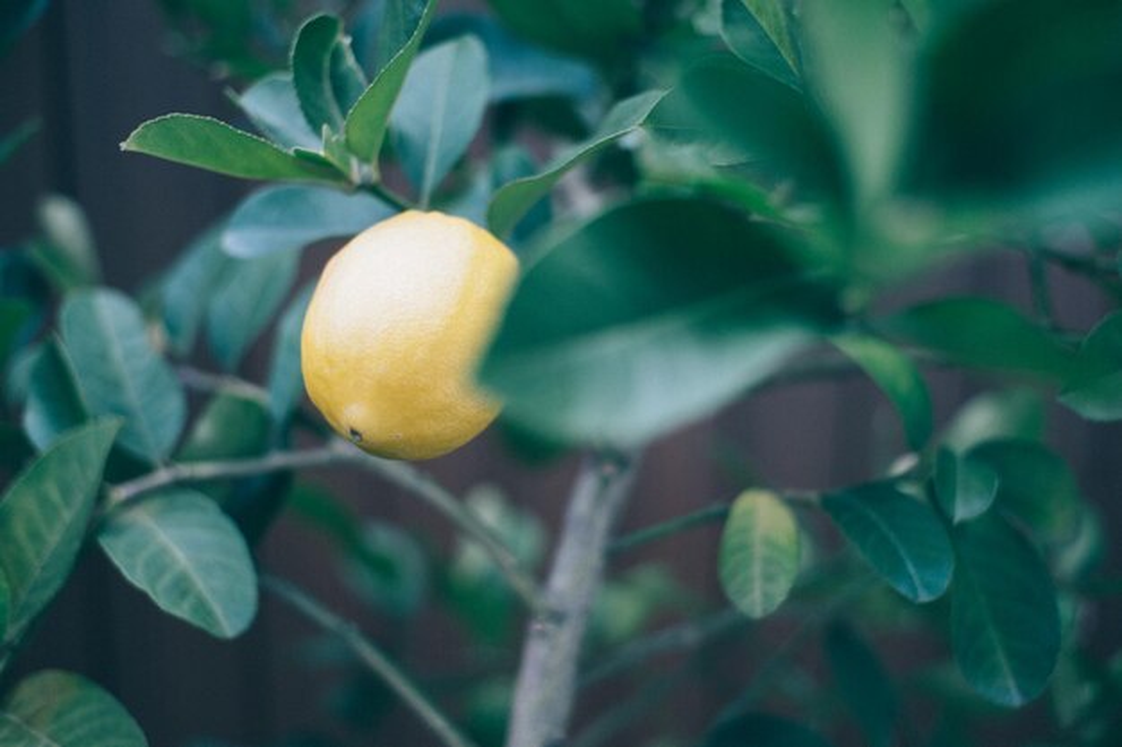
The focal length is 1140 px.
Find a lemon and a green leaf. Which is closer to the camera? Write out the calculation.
Lemon: at (407, 334), depth ≈ 32.3 cm
Green leaf: at (647, 321), depth ≈ 24.8 cm
Depths: 24.8 < 32.3
Closer: green leaf
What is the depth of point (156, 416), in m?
0.45
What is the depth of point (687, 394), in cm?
23.8
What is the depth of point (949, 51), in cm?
22.5
